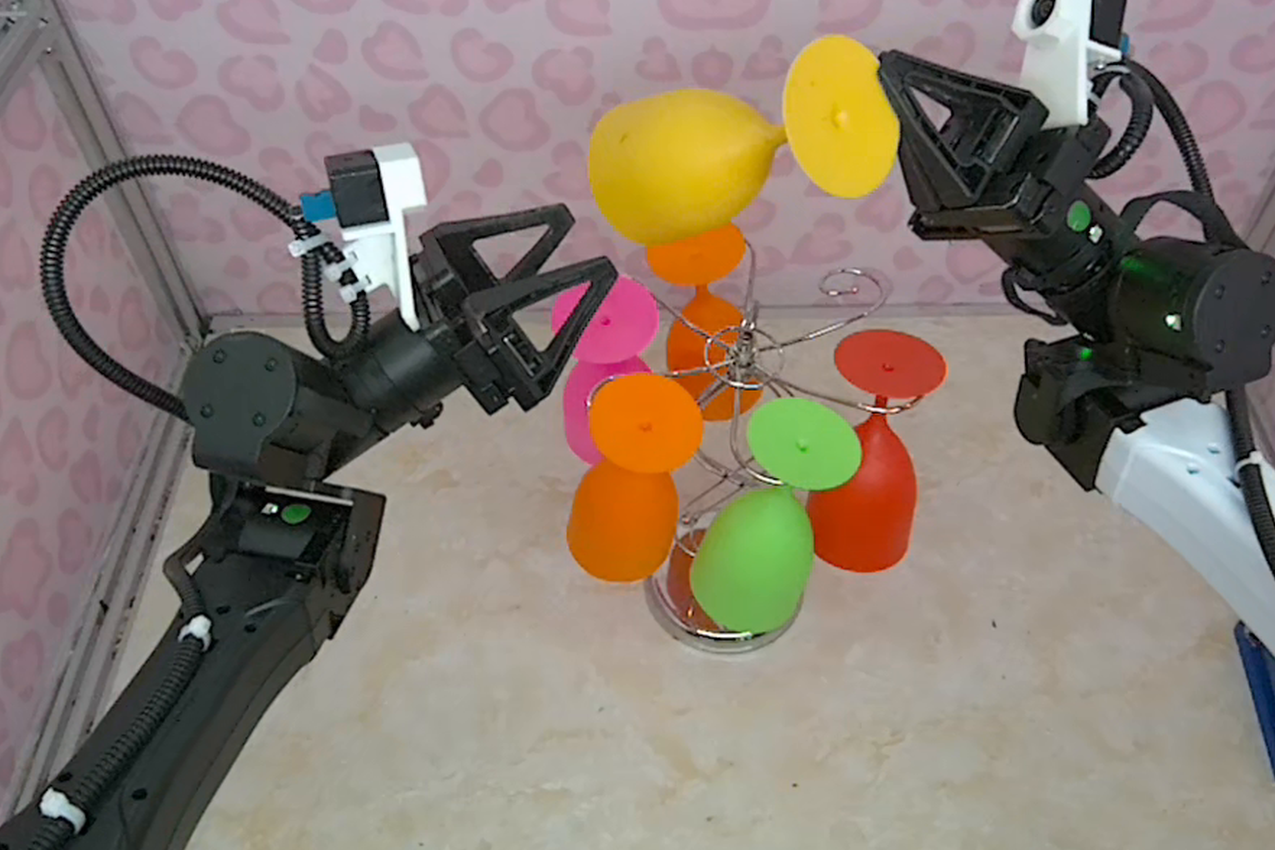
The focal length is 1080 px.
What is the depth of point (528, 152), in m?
1.10
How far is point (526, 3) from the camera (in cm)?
98.4
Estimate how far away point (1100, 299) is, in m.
0.57
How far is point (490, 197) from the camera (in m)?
1.14
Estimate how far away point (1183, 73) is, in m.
1.04
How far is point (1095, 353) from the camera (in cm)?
59.0
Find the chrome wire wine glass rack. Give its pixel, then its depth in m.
(736, 365), 0.760 m
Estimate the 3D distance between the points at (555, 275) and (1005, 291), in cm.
23.8
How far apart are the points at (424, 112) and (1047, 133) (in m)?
0.69
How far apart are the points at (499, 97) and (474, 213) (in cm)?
14.5
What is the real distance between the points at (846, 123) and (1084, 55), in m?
0.14
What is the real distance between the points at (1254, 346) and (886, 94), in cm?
21.2
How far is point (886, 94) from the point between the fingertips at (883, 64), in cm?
1.4
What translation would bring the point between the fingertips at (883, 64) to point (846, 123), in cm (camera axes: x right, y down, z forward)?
-2.0, 3.1, -0.9
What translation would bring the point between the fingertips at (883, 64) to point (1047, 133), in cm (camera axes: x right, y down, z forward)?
8.5, 2.9, 1.7
